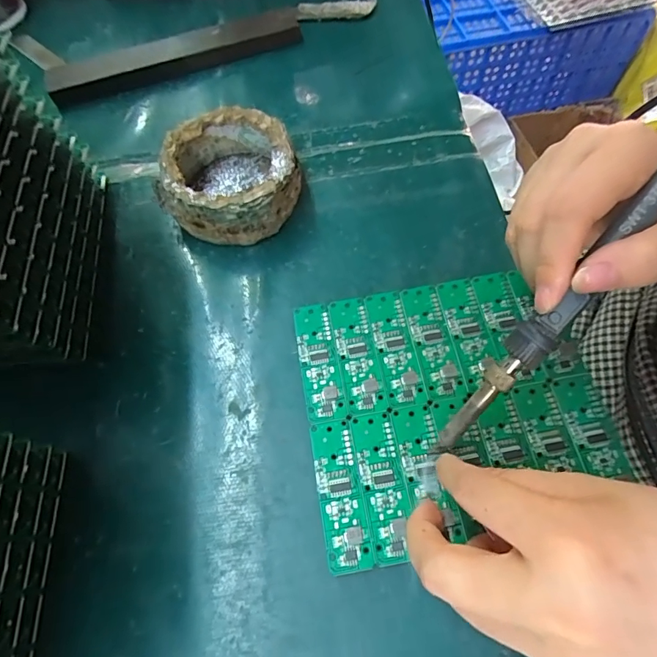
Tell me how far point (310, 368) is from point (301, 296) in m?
0.054

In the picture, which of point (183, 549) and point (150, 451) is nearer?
point (183, 549)

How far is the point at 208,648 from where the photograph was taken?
198mm

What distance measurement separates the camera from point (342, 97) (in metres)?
0.346

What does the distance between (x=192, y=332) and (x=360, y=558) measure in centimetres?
15.7

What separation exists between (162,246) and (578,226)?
0.243m

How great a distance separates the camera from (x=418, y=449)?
217mm

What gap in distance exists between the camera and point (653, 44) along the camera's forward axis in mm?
920

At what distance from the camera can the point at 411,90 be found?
0.343 meters

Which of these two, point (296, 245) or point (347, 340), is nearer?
point (347, 340)

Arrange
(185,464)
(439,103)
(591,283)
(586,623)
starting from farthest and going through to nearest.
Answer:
(439,103), (185,464), (591,283), (586,623)

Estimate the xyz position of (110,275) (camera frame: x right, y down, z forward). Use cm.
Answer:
(-14.2, -3.5, 28.5)

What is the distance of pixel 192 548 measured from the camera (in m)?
0.216

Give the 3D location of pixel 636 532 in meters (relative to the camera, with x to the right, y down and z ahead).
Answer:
(0.097, 0.064, 0.134)

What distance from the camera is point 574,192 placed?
167 millimetres

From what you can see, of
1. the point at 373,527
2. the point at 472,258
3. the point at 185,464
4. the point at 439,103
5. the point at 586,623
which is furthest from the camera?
the point at 439,103

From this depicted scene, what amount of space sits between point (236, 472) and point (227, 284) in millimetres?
115

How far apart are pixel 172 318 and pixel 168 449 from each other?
7.9 cm

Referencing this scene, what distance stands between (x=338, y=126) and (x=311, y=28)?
12.2 cm

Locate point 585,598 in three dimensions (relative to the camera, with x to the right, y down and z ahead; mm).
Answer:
(77, 80, 128)

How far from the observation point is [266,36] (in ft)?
1.183

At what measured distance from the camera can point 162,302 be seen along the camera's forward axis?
0.902 ft

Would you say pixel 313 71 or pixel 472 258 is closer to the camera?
pixel 472 258
